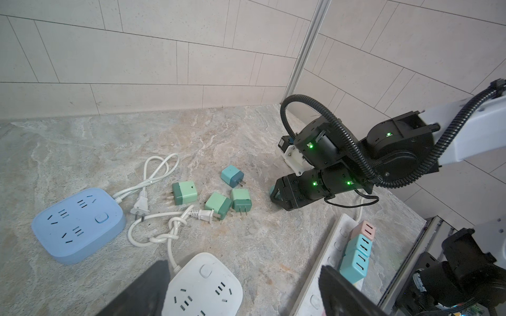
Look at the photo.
In the image, is the plug at 232,176 down or up with respect to the white power strip at 308,305? Up.
which way does the white power strip at 308,305 need to move to get to the plug at 232,176? left or right? Left.
Quick one: is the white power strip at 308,305 farther from the lens than the plug at 232,176, or closer? Closer.
